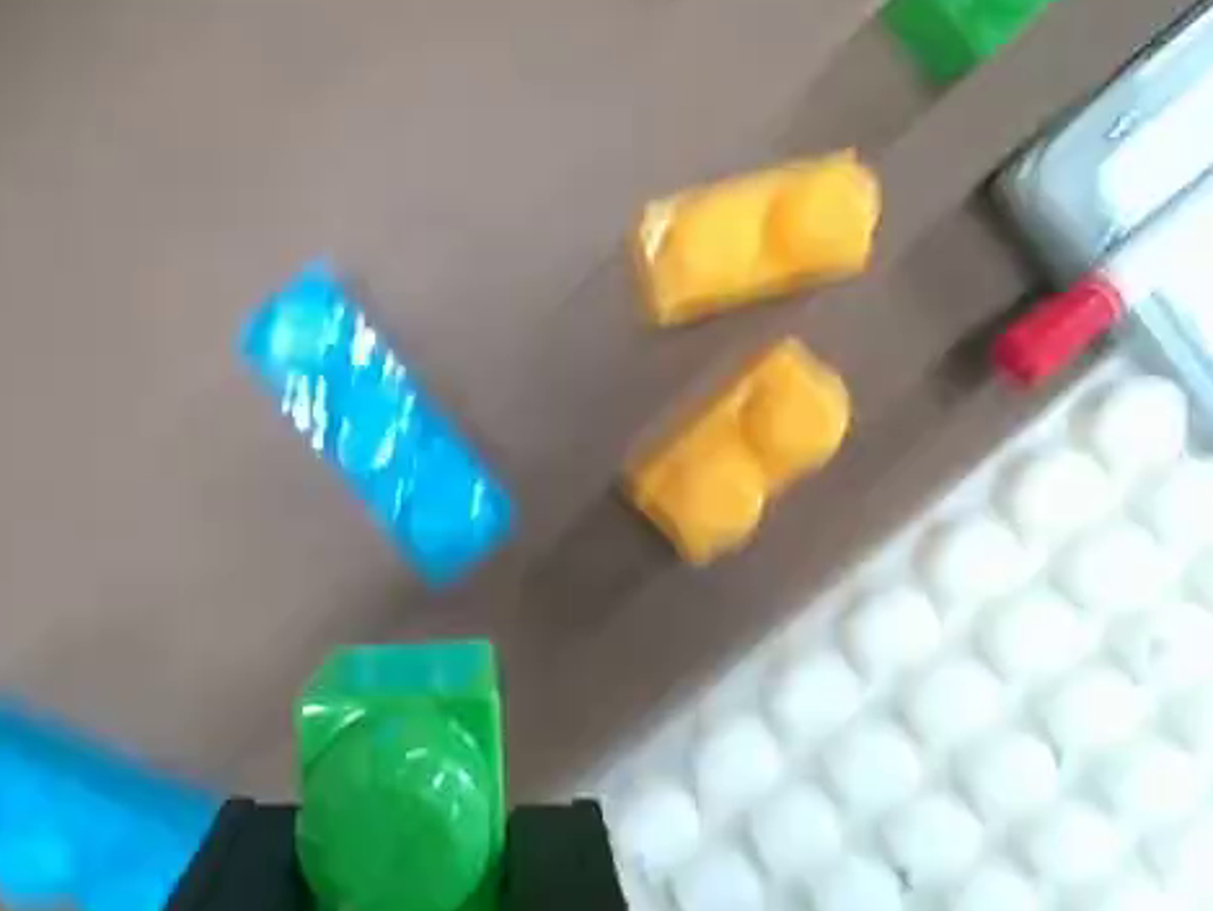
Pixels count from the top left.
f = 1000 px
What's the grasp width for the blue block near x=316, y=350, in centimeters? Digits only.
3.2
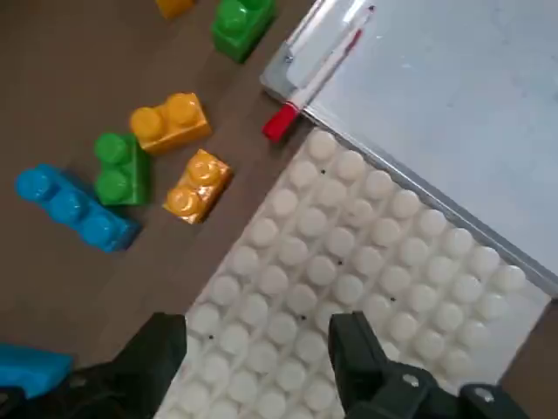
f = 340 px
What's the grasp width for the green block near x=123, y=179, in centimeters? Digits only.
4.1
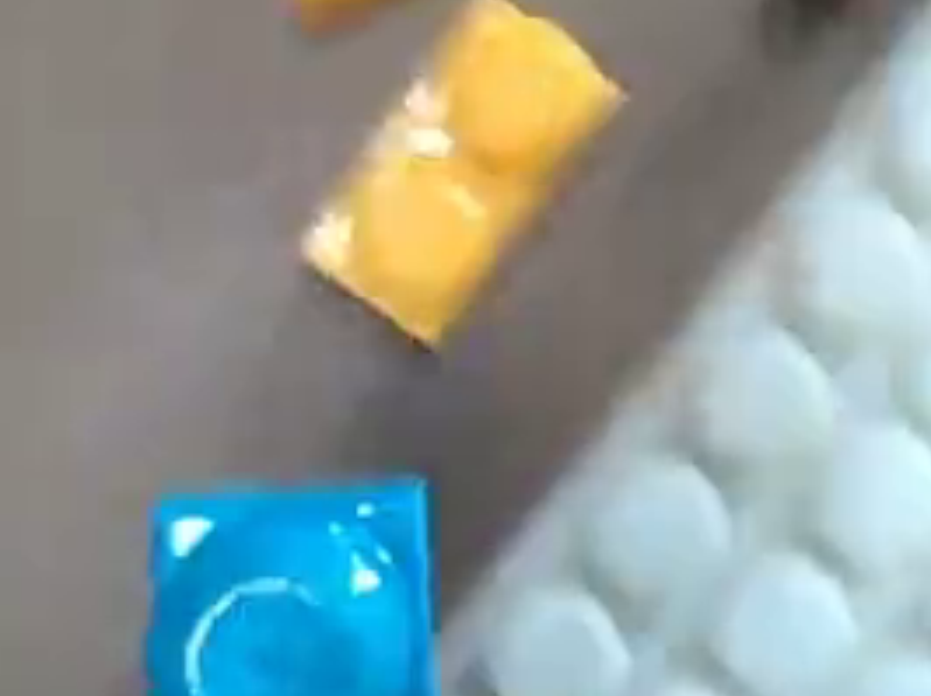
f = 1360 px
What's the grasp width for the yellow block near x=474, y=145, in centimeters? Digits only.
3.3
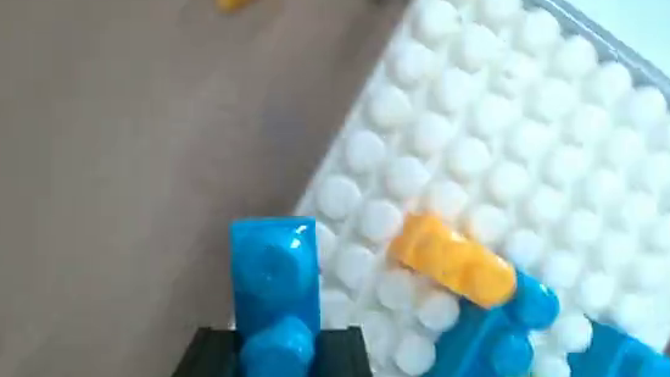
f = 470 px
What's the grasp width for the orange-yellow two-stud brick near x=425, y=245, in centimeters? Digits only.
2.9
